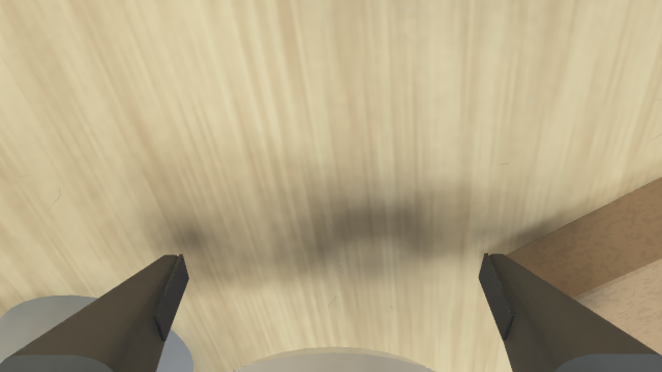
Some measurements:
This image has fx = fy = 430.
The camera's distance to the spot at pixel column 277, row 346 comes out to 182 millimetres.
The camera's distance to the box located at column 609, row 262 comes out to 126 millimetres.
The camera's distance to the spot at pixel column 365, row 197 comes out to 137 millimetres.
The camera's distance to the spot at pixel column 309, row 310 comes out to 169 millimetres.
The camera's distance to the spot at pixel column 327, row 35 comes out to 107 millimetres.
The camera's distance to the spot at pixel column 246, row 179 comes out to 132 millimetres.
Of the spot at pixel column 85, row 290 and the spot at pixel column 627, row 132, the camera is farther from the spot at pixel column 85, row 290.
The spot at pixel column 327, row 35 and the spot at pixel column 627, row 132 sit about 91 millimetres from each other.
